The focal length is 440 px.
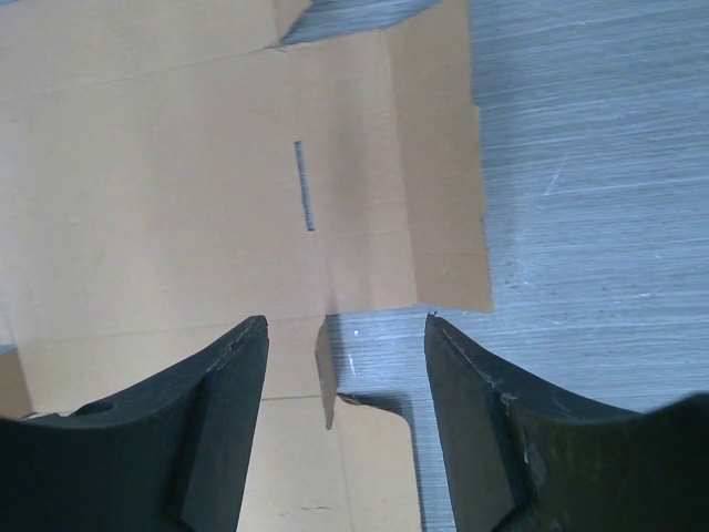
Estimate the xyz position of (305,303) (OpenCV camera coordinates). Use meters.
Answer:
(-0.031, 0.023, 0.308)

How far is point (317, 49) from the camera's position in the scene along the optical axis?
0.274 metres

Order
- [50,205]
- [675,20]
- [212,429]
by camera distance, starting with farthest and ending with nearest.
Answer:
[50,205] > [675,20] > [212,429]

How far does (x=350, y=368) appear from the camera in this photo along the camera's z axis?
0.314m

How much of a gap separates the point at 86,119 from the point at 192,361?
27.8cm

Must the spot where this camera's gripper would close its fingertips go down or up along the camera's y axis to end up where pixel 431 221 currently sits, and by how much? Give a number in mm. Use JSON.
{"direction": "up", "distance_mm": 51}

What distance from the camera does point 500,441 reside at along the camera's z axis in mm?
76

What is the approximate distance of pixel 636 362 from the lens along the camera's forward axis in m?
0.289

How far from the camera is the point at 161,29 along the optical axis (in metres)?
0.283

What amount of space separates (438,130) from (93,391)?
0.327m

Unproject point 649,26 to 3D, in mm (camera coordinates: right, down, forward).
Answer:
(175, -142, 250)

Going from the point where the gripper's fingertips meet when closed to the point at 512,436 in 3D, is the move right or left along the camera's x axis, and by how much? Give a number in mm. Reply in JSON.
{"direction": "right", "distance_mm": 29}

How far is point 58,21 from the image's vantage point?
29.1 cm

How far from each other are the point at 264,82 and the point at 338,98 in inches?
1.97

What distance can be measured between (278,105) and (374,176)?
3.08 inches

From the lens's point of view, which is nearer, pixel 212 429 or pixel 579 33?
pixel 212 429

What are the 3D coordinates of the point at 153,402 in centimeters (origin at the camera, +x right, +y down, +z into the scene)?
(-3.5, 2.4, 7.7)

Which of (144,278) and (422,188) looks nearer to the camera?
(422,188)

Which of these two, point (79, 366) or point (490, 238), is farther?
point (79, 366)

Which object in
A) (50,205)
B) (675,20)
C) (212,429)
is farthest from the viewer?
(50,205)

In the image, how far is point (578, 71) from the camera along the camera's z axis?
25.9 centimetres

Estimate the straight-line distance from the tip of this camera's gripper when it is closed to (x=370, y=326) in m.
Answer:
0.159

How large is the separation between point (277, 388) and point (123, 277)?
141mm

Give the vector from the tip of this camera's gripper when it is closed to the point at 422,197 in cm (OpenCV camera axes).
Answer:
(5.1, -6.6, 13.5)

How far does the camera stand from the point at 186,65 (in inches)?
11.25

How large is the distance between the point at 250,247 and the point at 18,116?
192 mm

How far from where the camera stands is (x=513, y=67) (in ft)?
0.863
